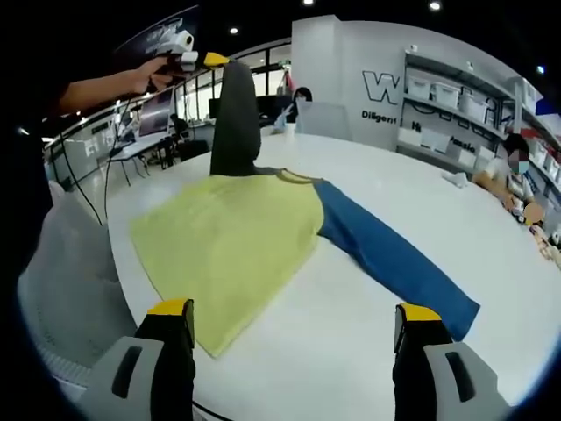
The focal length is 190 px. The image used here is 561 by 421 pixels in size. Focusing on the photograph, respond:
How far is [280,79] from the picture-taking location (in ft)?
9.80

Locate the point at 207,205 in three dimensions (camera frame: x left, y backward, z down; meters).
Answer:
(0.183, -0.376, -0.031)

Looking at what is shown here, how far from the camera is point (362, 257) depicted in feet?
0.81

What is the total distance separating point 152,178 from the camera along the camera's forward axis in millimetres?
558

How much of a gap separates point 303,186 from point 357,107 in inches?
97.71

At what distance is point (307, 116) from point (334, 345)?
1369 mm

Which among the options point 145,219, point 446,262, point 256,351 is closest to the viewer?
point 256,351

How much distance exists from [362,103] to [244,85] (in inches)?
99.46

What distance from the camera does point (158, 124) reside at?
0.63 meters

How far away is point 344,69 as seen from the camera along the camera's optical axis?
6.319 feet

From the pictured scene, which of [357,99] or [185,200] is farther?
[357,99]

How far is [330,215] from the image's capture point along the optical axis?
1.114 ft

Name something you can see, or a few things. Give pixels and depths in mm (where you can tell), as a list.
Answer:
- garment (237, 246): 276 mm
- grey sleeve (235, 118)

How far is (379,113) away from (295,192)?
2.48 metres

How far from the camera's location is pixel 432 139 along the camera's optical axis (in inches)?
60.82

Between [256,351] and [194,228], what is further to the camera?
[194,228]

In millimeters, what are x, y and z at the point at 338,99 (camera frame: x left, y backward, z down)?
(-687, -2198, -1724)

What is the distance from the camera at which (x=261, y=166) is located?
1.919 ft
